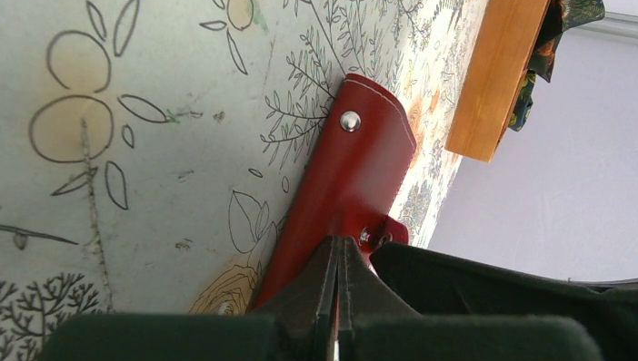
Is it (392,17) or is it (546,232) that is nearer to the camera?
(392,17)

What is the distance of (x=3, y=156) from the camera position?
2.18 inches

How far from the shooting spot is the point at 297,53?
0.109 meters

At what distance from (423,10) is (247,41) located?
13.6 centimetres

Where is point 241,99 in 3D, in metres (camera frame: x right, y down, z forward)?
(-0.018, -0.019, 0.095)

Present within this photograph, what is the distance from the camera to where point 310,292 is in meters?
0.089

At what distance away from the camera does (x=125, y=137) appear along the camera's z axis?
0.071m

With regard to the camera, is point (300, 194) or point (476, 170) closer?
point (300, 194)

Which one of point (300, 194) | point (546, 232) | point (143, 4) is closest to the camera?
point (143, 4)

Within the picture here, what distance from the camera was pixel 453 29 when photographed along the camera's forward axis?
267mm

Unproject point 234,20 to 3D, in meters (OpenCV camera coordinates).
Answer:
(-0.018, -0.034, 0.084)

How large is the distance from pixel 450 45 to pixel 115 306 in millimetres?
263

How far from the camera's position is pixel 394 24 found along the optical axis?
0.166 meters

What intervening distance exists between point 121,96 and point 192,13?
0.068 feet

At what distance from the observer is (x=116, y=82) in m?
0.066

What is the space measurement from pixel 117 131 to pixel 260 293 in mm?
83

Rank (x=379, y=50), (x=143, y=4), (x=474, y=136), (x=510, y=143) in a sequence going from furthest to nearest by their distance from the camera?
1. (x=510, y=143)
2. (x=474, y=136)
3. (x=379, y=50)
4. (x=143, y=4)

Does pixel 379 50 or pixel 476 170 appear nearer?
pixel 379 50

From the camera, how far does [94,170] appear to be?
0.222 ft

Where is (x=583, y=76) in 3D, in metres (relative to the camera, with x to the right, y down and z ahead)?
(0.464, -0.183, 0.658)

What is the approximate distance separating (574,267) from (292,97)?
2.045 feet

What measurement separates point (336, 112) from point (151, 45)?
0.243ft

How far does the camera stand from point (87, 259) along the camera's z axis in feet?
0.236
